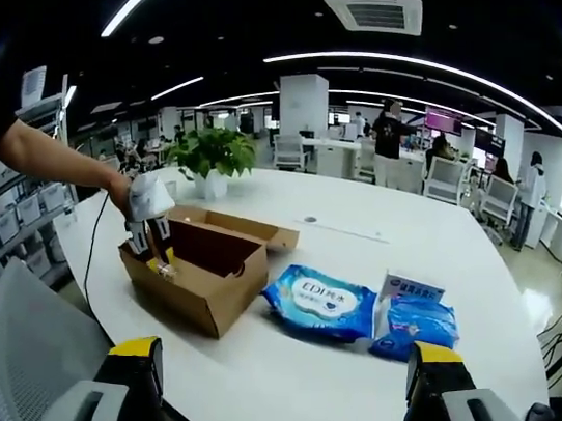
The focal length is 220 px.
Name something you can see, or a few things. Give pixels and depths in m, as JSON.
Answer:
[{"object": "white tabletop", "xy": [358, 389], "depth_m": 0.199}, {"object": "smaller blue pack", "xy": [415, 325], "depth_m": 0.230}, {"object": "blue wet-wipe pack", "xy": [318, 301], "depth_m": 0.315}]

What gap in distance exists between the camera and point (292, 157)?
3.52 metres

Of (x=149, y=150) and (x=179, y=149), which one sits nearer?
(x=179, y=149)

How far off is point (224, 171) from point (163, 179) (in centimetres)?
79.6

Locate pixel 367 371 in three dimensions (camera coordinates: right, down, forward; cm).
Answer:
(12.0, 21.5, 22.2)

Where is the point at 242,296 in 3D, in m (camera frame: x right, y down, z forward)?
(-0.062, 0.134, 0.326)

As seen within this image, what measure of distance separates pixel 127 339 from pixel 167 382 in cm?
12.1

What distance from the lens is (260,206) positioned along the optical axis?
786 millimetres

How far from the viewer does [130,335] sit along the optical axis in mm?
264

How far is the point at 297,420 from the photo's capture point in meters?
0.17

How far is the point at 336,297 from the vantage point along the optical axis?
324 mm

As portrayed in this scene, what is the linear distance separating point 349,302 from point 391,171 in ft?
9.26

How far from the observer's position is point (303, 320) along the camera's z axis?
28.6 centimetres

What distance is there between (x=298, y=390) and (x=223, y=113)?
6.44 metres

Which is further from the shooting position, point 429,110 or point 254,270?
point 429,110

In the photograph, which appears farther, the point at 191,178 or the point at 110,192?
the point at 191,178

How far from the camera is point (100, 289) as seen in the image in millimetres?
360

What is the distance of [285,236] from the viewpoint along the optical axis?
434 millimetres
